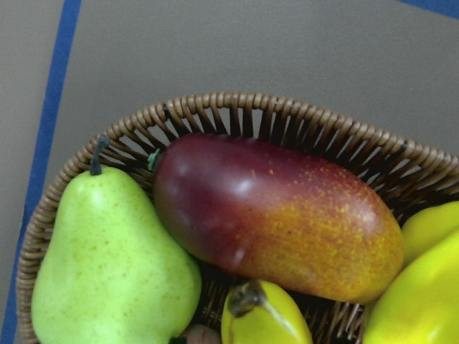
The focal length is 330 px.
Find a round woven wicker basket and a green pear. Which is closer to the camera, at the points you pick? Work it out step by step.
Round woven wicker basket: at (413, 175), depth ≈ 15.3 cm
Green pear: at (117, 282), depth ≈ 13.2 cm
Depths: 13.2 < 15.3
Closer to the camera: green pear
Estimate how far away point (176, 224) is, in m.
0.139
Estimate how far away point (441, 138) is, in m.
0.176
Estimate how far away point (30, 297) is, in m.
0.178
